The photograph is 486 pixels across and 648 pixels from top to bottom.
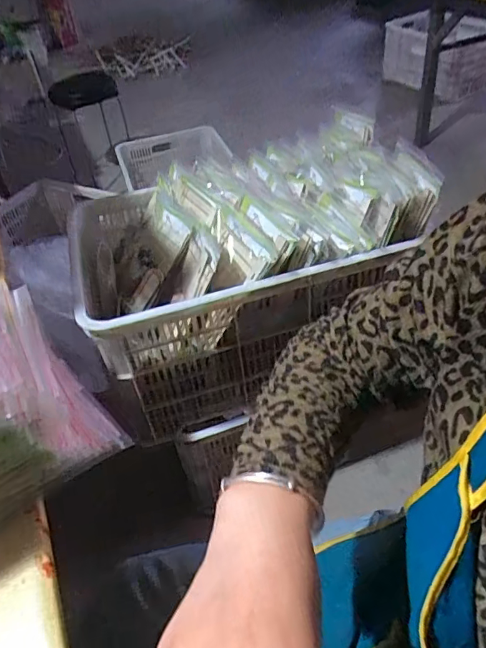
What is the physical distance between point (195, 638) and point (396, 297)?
239mm

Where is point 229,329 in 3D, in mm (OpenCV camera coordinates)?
(-23, 10, 820)

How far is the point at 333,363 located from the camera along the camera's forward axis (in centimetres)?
39.4

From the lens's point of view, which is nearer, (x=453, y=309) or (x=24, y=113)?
(x=453, y=309)

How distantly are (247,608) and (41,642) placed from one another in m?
0.20

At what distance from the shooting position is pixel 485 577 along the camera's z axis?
27.2 centimetres

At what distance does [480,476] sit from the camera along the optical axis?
0.27 m

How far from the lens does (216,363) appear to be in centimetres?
85.9

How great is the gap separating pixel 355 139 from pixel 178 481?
76.5 cm

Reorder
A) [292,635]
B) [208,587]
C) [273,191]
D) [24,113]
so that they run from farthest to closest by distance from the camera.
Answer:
[24,113] > [273,191] > [208,587] > [292,635]

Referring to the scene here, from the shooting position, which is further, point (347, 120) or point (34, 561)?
point (347, 120)

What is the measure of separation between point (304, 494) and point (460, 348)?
0.13 metres

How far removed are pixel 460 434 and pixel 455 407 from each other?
0.67 inches

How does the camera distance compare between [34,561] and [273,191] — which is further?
[273,191]

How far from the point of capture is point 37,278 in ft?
4.34

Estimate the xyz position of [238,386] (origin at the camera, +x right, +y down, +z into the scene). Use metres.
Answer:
(-0.009, 0.118, 0.925)

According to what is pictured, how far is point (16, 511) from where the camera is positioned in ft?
1.34

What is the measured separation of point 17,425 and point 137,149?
188.3 cm

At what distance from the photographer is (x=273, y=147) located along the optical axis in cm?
105.0

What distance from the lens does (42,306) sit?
1363 millimetres

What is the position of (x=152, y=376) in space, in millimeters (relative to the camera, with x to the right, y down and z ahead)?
(-154, 89, 824)

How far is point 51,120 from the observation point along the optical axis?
92.06 inches

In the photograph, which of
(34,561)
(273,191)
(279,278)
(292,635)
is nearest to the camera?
(292,635)
